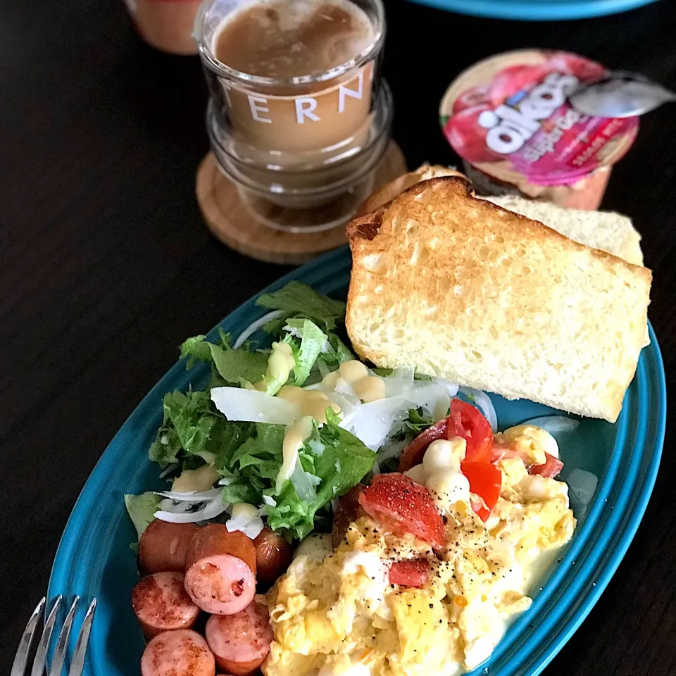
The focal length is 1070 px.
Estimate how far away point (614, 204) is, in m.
0.442
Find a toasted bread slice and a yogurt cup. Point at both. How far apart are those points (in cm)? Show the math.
Toasted bread slice: pixel (493, 300), depth ≈ 36.5 cm
Yogurt cup: pixel (534, 128), depth ≈ 42.3 cm
Offset across the image ≈ 7.4 cm
Depth offset = 42.3 − 36.5 = 5.8 cm
Total distance = √(offset across the image² + depth offset²) = √(7.4² + 5.8²) = 9.4 cm
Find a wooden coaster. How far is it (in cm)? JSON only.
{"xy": [263, 235], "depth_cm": 43.6}
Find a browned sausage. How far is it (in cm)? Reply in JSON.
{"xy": [220, 570], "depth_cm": 31.6}
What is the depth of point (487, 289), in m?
0.367
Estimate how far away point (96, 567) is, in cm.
34.0
